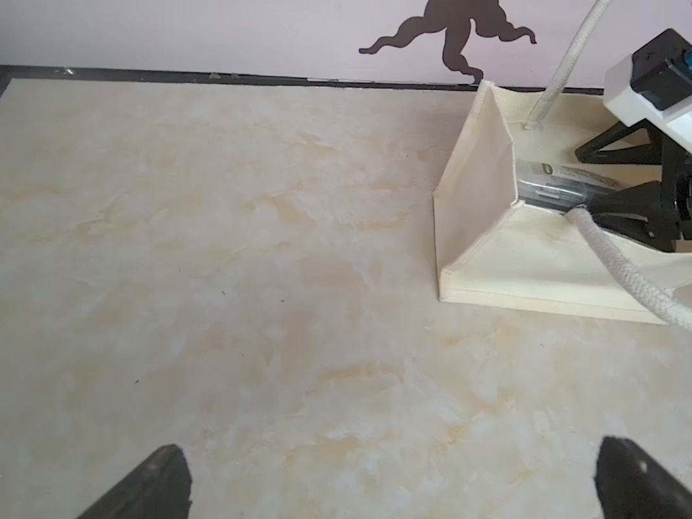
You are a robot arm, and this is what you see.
Measure how far the bag at (514, 257) is from the gripper's fingertips. A rough figure will do. 28 cm from the fingertips.
